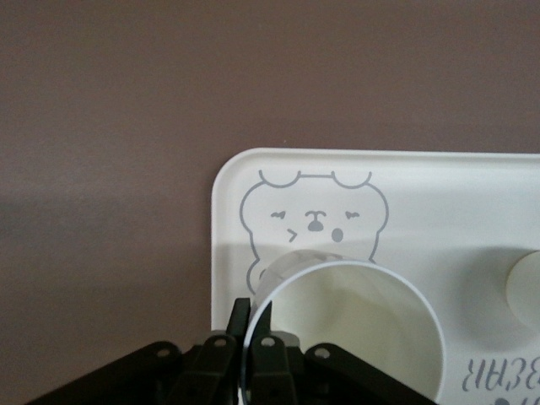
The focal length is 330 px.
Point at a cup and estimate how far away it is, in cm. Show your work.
Pixel: (524, 278)
Endpoints: (523, 257), (523, 323)
Size in pixels = 323 - 257 = 66 px
True size ≈ 4.5 cm
Depth = focal length * true size / size in pixels = 330 * 4.5 / 66 = 22.5 cm
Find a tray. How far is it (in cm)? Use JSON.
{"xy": [447, 219], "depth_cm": 23.2}
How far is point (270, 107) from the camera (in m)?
0.226
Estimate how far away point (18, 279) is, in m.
0.218
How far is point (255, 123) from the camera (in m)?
0.226
